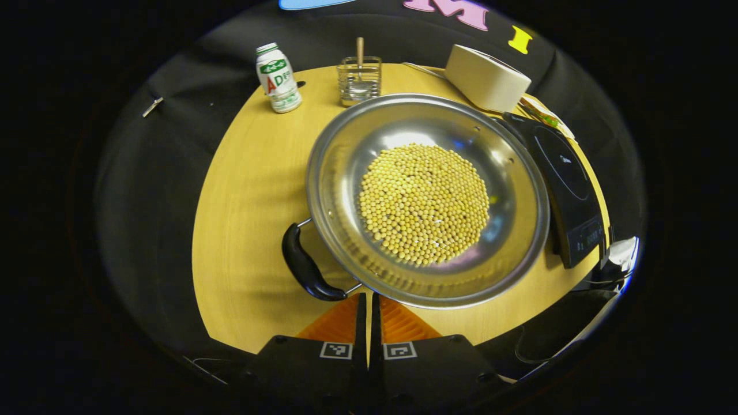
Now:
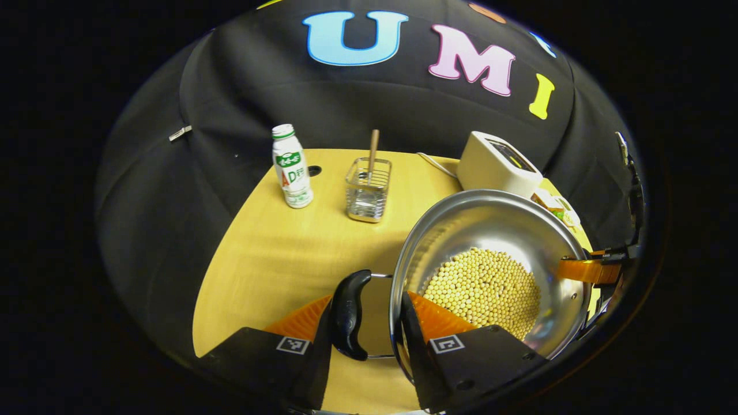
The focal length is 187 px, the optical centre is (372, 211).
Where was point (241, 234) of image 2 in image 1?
[228, 154]
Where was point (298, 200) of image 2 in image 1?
[286, 103]
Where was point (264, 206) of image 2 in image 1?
[248, 125]
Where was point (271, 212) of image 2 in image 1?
[257, 126]
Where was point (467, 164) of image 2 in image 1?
[454, 70]
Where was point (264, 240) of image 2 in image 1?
[254, 150]
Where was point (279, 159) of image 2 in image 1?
[264, 68]
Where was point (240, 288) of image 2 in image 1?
[233, 206]
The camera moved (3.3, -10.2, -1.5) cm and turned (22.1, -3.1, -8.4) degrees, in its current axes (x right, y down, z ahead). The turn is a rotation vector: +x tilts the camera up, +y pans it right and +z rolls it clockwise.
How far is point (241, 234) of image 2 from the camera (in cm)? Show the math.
Same point in image 1: (228, 154)
Lens distortion: too large to triangulate
Depth ≈ 30.9 cm
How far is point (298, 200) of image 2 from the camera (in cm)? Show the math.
Same point in image 1: (286, 103)
Lens distortion: too large to triangulate
Depth ≈ 36.6 cm
